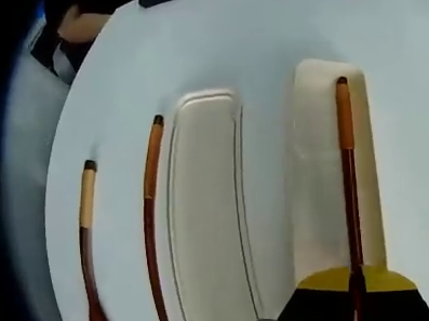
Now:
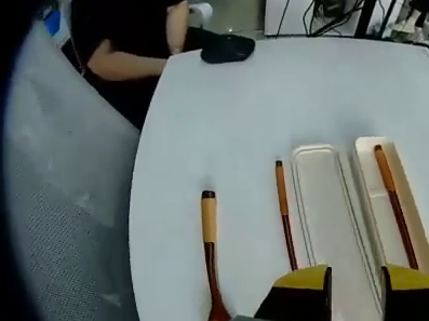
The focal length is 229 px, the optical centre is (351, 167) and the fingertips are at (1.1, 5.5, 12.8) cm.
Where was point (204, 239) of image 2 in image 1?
[80, 223]
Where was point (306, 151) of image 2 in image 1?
[195, 100]
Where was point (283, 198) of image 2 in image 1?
[150, 167]
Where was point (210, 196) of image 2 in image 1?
[90, 166]
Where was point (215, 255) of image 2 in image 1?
[88, 243]
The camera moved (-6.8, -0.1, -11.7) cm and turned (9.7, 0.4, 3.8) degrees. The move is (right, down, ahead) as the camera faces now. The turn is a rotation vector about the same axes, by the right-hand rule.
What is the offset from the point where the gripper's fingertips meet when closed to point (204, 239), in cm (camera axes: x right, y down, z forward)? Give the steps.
Same point in image 1: (80, 223)
Lens distortion: too large to triangulate
Depth by eye ≈ 17.8 cm
Right of the camera ≈ -14.0 cm
Down from the camera ≈ 6.9 cm
Offset = (right, down, depth) - fingertips = (-14.0, 6.9, 17.8) - (1.1, 5.5, 12.8) = (-15.1, 1.4, 5.0) cm
Between the fingers? no
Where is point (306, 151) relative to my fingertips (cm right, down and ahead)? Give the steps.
Same point in image 1: (195, 100)
Lens distortion: too large to triangulate
Depth by eye ≈ 26.7 cm
Right of the camera = (x - centre x) × depth / focal length = (306 - 351) × 26.7 / 229 = -5.2 cm
Down from the camera = (y - centre y) × depth / focal length = (151 - 167) × 26.7 / 229 = -1.9 cm
Offset = (right, down, depth) - fingertips = (-5.2, -1.9, 26.7) - (1.1, 5.5, 12.8) = (-6.3, -7.4, 13.9) cm
Between the fingers? no
